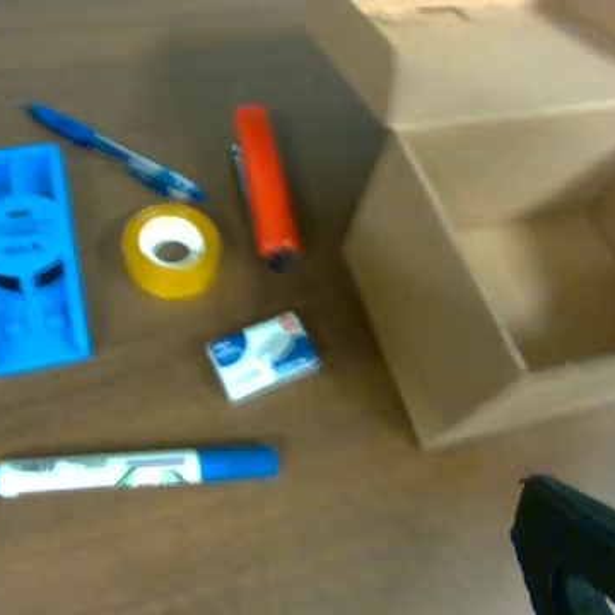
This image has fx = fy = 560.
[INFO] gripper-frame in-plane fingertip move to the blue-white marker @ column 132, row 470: Left: 56 millimeters, down: 110 millimeters.
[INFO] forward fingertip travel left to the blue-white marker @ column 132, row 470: 129 millimeters.
